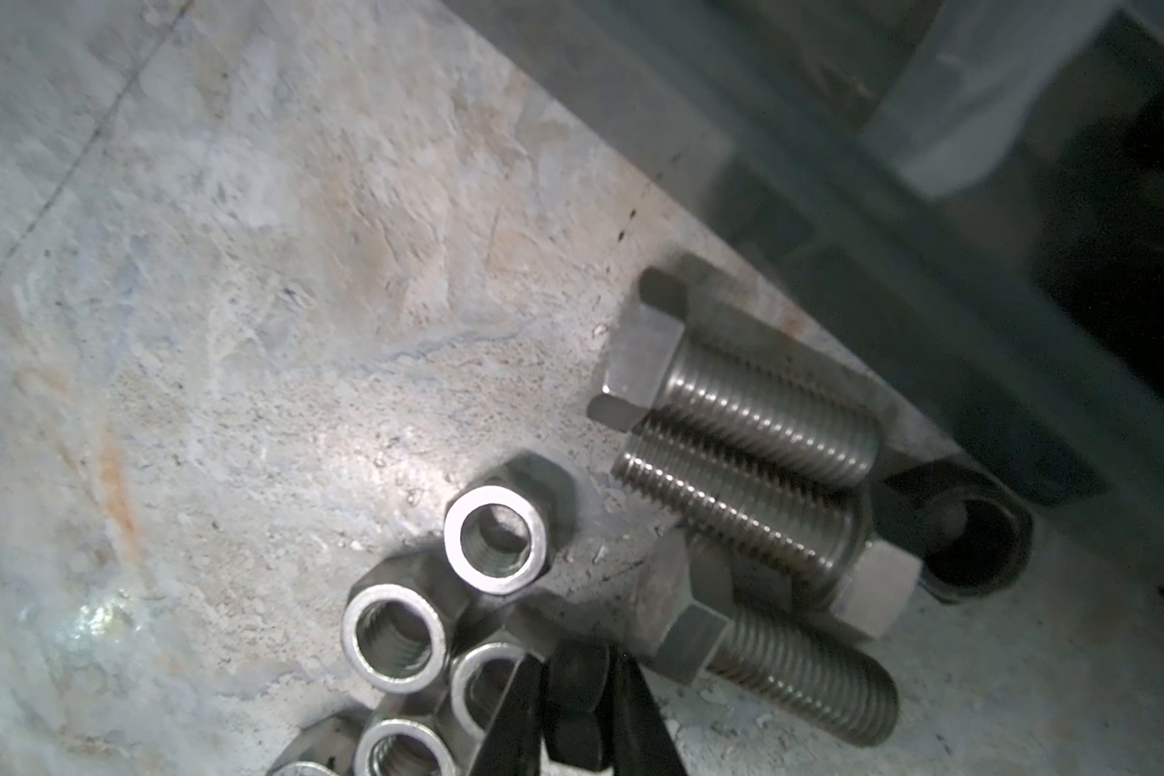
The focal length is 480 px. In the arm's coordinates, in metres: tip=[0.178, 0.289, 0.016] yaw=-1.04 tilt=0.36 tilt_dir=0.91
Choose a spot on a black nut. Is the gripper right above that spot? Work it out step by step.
Black nut: pixel (577, 715)
Going straight down, the gripper lands at: (565, 686)
Offset right in the picture ≈ 0.003 m
Offset up in the picture ≈ 0.002 m
Picture right, in the arm's axes = (cos(yaw), sin(yaw)) = (cos(-1.04), sin(-1.04)) = (0.506, -0.862)
Picture up, in the arm's axes = (-sin(yaw), cos(yaw)) = (0.862, 0.506)
Move = offset right × picture right + offset up × picture up = 0.003 × (0.506, -0.862) + 0.002 × (0.862, 0.506) = (0.003, -0.002) m
Target = tip + move = (0.178, 0.289) + (0.003, -0.002) = (0.181, 0.287) m
Distance to move = √(0.003² + (-0.002)²) = 0.004 m
Lined up (within 0.02 m)? 0.004 < 0.02, so yes
